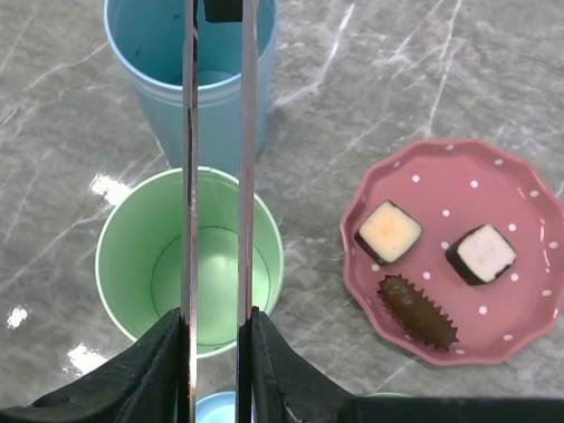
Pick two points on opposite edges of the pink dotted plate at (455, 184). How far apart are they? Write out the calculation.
Actual span ≈ 19.1 cm
Edges: (452, 141), (461, 363)
Span in pixels = √((461 − 452)² + (363 − 141)²) = 222 px
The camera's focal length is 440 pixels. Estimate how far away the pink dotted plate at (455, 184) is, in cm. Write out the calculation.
Distance = focal length × actual span ÷ span in pixels = 440 × 19.1 ÷ 222 = 37.9 cm
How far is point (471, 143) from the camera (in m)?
0.380
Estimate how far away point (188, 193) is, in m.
0.136
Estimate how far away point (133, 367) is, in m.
0.093
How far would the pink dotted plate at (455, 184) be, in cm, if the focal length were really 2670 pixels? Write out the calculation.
Distance = focal length × actual span ÷ span in pixels = 2670 × 19.1 ÷ 222 = 229.7 cm
